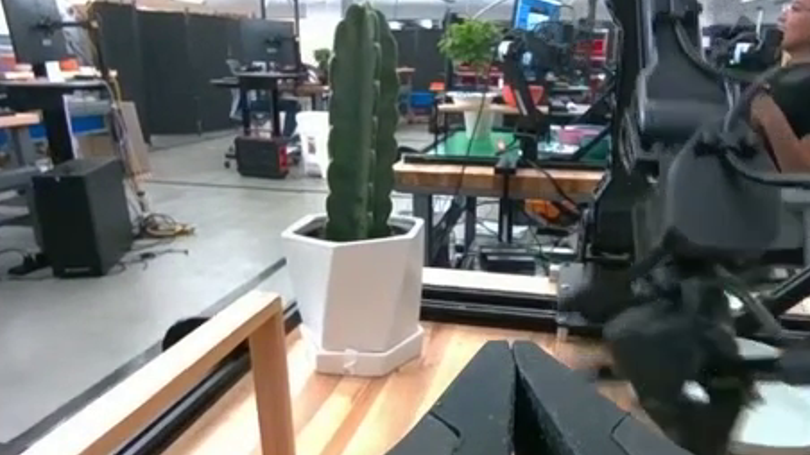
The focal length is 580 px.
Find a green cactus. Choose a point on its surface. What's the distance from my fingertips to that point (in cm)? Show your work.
Where the fingertips would meet: pixel (517, 367), depth ≈ 11.0 cm
Green cactus: pixel (364, 81), depth ≈ 52.0 cm
Ahead = object depth - fingertip depth = 52.0 - 11.0 = 41.0 cm
Right of the fingertips ≈ -9.8 cm
Down from the fingertips ≈ -18.5 cm
Straight-line distance = √(ahead² + right² + down²) = √(41.0² + (-9.8)² + (-18.5)²) = 46.0 cm
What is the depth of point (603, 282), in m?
0.661
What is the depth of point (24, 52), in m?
3.241
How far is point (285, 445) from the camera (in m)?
0.375
